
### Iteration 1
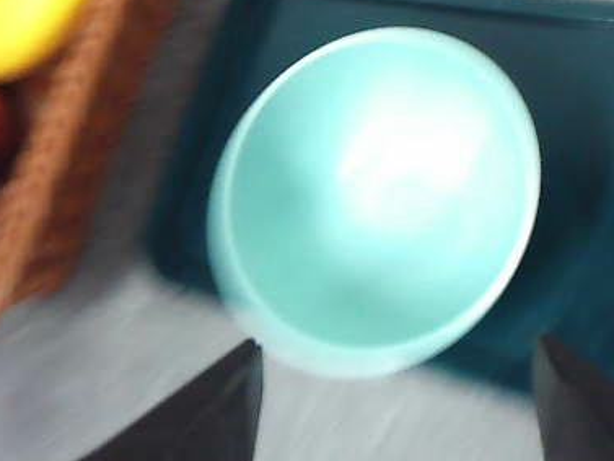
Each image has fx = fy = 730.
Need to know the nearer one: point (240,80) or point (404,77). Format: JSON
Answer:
{"result": "point (404,77)"}

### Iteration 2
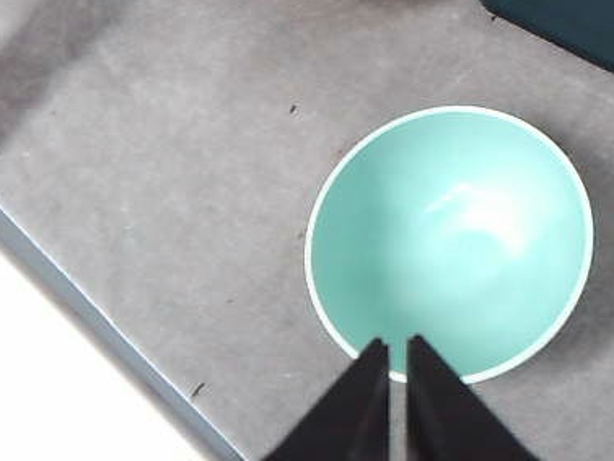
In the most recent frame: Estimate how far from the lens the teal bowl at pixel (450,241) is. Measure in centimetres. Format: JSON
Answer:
{"result_cm": 34.8}
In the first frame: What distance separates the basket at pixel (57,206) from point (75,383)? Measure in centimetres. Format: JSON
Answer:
{"result_cm": 8.4}
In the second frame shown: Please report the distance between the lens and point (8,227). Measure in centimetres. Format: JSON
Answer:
{"result_cm": 47.2}
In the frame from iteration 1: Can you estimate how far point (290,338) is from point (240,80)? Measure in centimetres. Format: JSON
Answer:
{"result_cm": 15.2}
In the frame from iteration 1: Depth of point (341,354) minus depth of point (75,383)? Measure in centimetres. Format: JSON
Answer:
{"result_cm": -11.5}
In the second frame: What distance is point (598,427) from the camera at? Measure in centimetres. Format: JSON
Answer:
{"result_cm": 29.8}
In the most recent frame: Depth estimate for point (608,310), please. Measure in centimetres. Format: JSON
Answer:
{"result_cm": 31.1}
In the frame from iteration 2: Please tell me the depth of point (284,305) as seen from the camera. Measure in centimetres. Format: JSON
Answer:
{"result_cm": 37.6}
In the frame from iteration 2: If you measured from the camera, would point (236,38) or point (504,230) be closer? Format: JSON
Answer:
{"result": "point (504,230)"}
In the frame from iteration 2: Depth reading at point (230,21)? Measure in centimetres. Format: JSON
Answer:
{"result_cm": 45.4}
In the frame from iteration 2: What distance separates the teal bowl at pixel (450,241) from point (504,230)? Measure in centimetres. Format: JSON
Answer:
{"result_cm": 2.6}
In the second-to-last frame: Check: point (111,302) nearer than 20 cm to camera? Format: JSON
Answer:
{"result": false}
